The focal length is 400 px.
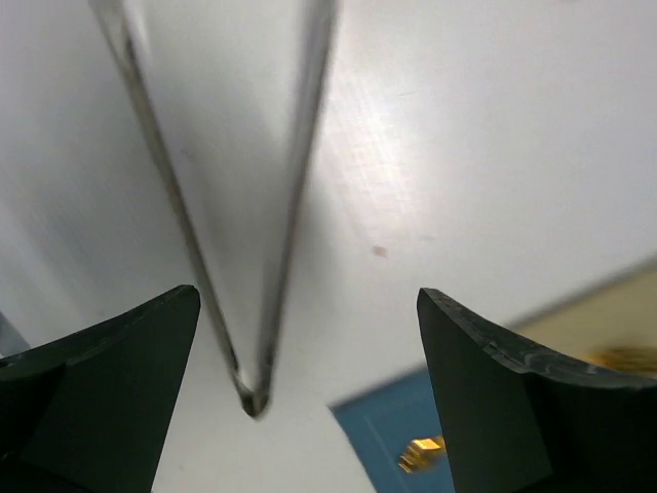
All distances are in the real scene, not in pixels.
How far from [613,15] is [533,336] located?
0.195m

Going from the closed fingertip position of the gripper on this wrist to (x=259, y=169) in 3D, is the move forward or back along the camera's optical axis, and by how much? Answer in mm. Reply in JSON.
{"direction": "forward", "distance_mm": 68}

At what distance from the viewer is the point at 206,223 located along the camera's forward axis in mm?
223

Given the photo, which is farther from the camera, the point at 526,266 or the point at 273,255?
the point at 526,266

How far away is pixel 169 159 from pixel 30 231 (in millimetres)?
84

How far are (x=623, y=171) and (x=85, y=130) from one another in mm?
309

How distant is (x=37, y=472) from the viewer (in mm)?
71

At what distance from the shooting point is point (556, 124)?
0.232m

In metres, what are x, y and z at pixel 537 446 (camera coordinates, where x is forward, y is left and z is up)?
(0.068, -0.037, -0.033)

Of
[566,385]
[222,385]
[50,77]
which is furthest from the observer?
[222,385]

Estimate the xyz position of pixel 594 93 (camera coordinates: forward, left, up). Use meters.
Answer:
(0.229, -0.157, 0.090)

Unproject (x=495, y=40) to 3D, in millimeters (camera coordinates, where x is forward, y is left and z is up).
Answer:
(213, -93, 112)

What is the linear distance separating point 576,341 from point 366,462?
0.173m

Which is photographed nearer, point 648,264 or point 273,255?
point 273,255

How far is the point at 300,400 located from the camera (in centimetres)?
26.8

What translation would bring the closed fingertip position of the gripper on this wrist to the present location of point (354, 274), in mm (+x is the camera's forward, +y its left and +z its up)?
(95, -26, 2)

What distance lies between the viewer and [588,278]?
10.49 inches

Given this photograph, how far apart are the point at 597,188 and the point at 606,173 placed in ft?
0.033

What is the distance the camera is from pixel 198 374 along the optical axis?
9.92 inches

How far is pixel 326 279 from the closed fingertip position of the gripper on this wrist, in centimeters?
9.5

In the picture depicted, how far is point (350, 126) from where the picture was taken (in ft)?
0.712

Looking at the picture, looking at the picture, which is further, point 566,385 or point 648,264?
point 648,264

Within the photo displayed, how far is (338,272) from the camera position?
243mm

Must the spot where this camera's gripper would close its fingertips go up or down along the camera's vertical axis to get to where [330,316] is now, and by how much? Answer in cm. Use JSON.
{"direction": "down", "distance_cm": 2.5}

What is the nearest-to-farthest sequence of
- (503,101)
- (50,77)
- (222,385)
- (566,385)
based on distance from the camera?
1. (566,385)
2. (50,77)
3. (503,101)
4. (222,385)

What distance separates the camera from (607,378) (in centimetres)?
6.8

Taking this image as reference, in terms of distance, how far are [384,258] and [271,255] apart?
6.8 centimetres
